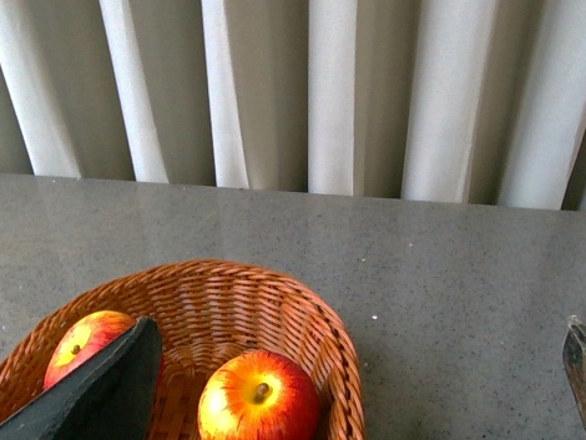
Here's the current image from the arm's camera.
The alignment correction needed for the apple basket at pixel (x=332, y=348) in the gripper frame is 0.5 cm right and 16.7 cm down.
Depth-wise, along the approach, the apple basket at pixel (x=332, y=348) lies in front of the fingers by 17.3 cm.
